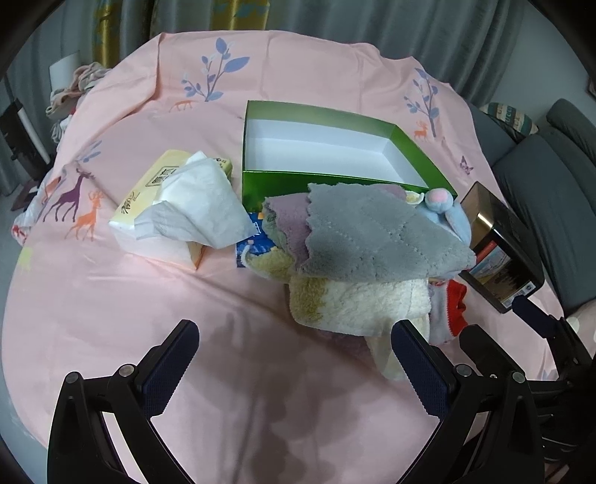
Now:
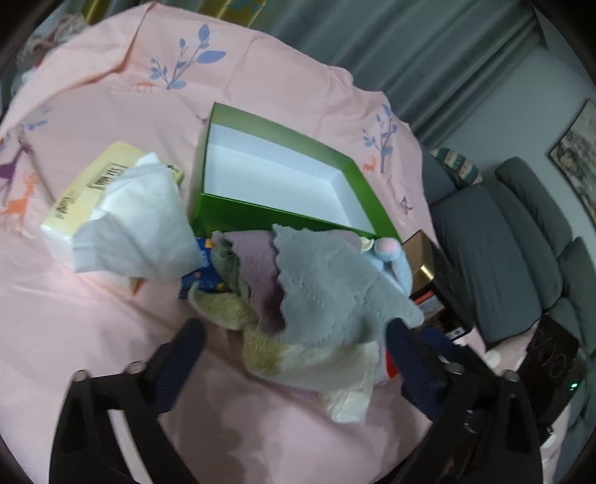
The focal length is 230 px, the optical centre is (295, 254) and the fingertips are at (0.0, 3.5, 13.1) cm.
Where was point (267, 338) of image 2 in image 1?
[306, 281]
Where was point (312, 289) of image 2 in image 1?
[340, 227]
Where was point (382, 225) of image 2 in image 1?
[435, 181]
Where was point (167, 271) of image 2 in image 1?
[221, 240]
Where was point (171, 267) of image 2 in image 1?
[224, 236]
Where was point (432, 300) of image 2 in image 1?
[496, 251]
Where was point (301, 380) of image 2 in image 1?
[343, 325]
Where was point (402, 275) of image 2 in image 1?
[458, 224]
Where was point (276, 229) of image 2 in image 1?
[311, 187]
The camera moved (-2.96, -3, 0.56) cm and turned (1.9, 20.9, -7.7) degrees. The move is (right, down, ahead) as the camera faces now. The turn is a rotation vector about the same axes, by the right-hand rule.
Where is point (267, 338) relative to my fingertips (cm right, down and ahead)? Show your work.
In image 1: (306, 281)
Lens distortion: small
Without the rotation = (306, 281) rotated by (-1.9, -20.9, 7.7) degrees = (215, 286)
Disparity in x = 215 − 267 = -52 px
Pixels from centre = 215 − 295 = -80 px
Depth = (focal length × move right − pixels from centre × move ahead) / disparity = (230 × (-2.96) − (-80) × 0.56) / (-52) = (-680.8 − (-44.8)) / (-52) = -636 / (-52) = 12.2 cm
Right of the camera ≈ -1.6 cm
Down from the camera ≈ 4.7 cm
From the fingertips = (right, down, depth) − fingertips = (-1.6, 4.7, 12.2) − (0.0, 3.5, 13.1) = (-1.6, 1.2, -0.9) cm
Between the fingers? yes
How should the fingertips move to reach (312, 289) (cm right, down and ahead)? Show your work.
In image 1: (340, 227)
Lens distortion: small
Without the rotation = (340, 227) rotated by (-1.9, -20.9, 7.7) degrees = (258, 235)
Disparity in x = 258 − 312 = -54 px
Pixels from centre = 258 − 295 = -37 px
Depth = (focal length × move right − pixels from centre × move ahead) / disparity = (230 × (-2.96) − (-37) × 0.56) / (-54) = (-680.8 − (-20.72)) / (-54) = -660.08 / (-54) = 12.2 cm
Right of the camera = (x − centre x) × depth / focal length = (312 − 295) × 12.2 / 230 = 0.9 cm
Down from the camera = (y − centre y) × depth / focal length = (289 − 254) × 12.2 / 230 = 1.9 cm
From the fingertips = (right, down, depth) − fingertips = (0.9, 1.9, 12.2) − (0.0, 3.5, 13.1) = (0.9, -1.6, -0.9) cm
Between the fingers? maybe
